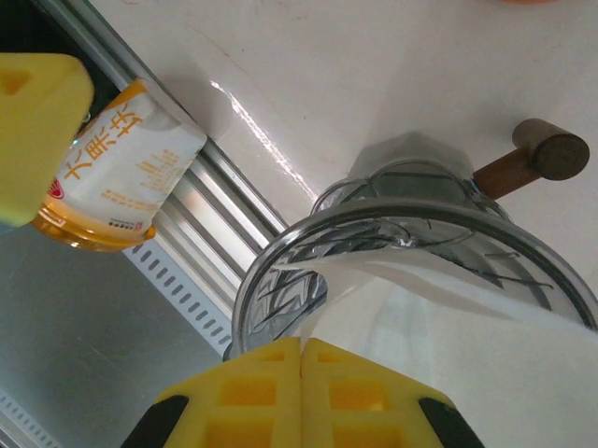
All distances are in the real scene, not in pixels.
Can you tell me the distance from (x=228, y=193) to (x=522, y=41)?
0.223 m

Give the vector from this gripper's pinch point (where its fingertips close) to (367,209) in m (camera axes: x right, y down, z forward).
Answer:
(0.017, -0.037, 0.002)

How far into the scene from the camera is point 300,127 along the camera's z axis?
0.867 ft

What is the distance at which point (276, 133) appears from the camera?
0.889 ft

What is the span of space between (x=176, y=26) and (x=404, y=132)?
7.07 inches

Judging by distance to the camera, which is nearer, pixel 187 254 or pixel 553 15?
pixel 553 15

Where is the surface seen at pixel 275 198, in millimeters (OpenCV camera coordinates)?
(-17, -20, 290)

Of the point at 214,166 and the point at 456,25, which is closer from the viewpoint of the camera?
the point at 456,25

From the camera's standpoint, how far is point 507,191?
0.171m

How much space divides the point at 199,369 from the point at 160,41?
1.013 feet

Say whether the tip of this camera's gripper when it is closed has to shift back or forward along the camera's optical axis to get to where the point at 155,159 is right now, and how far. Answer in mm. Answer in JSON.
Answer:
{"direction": "forward", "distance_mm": 153}

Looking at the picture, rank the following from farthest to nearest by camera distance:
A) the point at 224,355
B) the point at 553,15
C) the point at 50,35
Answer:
the point at 224,355 → the point at 50,35 → the point at 553,15

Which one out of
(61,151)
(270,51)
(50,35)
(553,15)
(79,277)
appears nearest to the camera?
(61,151)

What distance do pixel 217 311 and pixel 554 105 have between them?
1.000ft

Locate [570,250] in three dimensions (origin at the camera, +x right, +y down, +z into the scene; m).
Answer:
(0.182, 0.018, 0.242)

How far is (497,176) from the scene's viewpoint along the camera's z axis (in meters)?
0.168

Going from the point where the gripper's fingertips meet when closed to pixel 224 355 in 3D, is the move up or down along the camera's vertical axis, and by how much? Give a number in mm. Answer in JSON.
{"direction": "down", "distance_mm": 96}

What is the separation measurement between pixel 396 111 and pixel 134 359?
0.373 meters

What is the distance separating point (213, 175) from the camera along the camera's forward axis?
299 millimetres

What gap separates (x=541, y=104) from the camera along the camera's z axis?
0.717 ft

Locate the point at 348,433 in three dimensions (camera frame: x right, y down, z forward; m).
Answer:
(0.008, 0.034, 0.058)

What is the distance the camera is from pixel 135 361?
0.407m

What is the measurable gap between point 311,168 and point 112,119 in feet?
0.450

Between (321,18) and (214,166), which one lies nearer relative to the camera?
(321,18)

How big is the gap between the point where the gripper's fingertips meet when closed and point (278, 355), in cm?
1.5

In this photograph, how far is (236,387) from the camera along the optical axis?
7.1 centimetres

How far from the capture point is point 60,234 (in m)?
0.238
